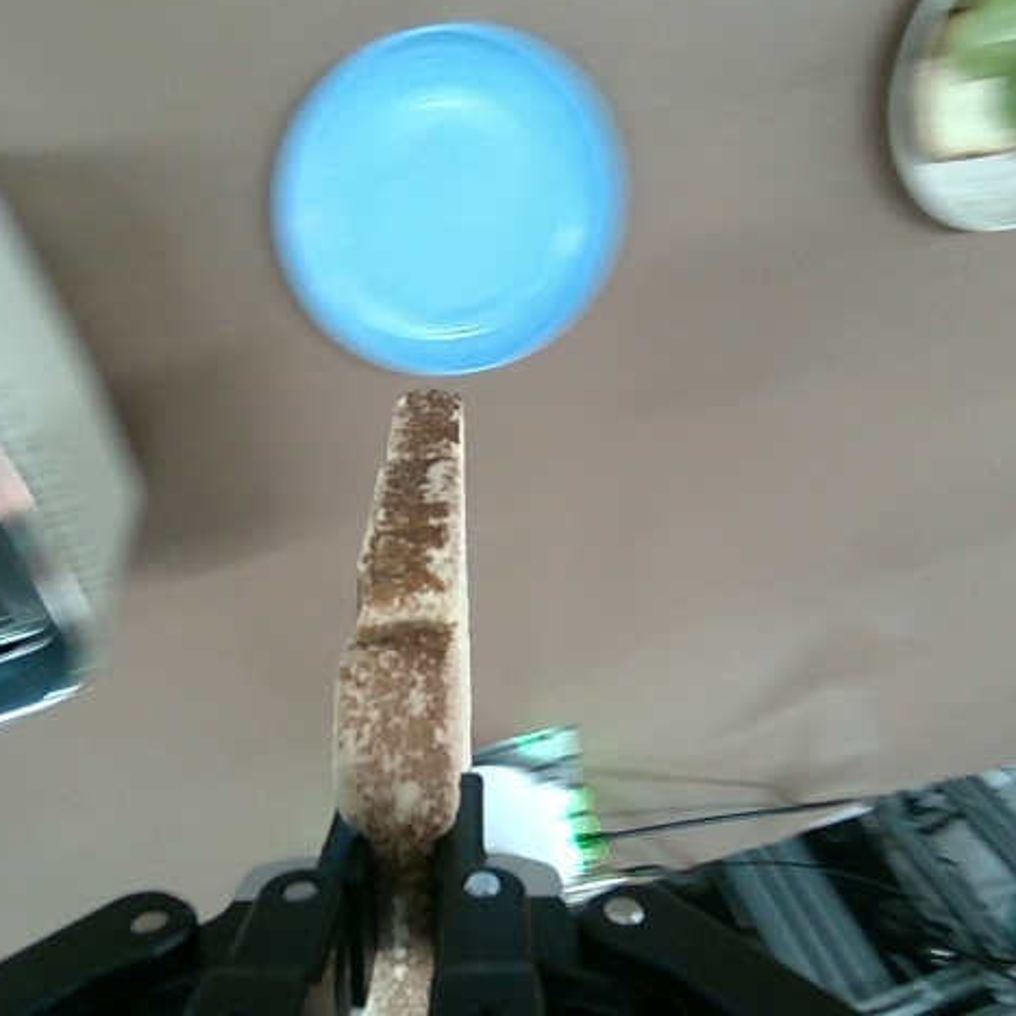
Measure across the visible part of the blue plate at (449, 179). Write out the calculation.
Actual span: about 19.7 cm
Endpoints: (449, 25), (449, 373)
Span in the image = 373 - 25 = 348 px
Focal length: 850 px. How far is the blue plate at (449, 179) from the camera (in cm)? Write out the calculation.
Distance = focal length * actual span / span in the image = 850 * 19.7 / 348 = 48.1 cm
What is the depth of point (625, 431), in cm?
61.7
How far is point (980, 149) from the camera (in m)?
0.55
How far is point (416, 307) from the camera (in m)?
0.53
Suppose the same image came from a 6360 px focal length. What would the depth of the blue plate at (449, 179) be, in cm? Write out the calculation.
Distance = focal length * actual span / span in the image = 6360 * 19.7 / 348 = 360.0 cm
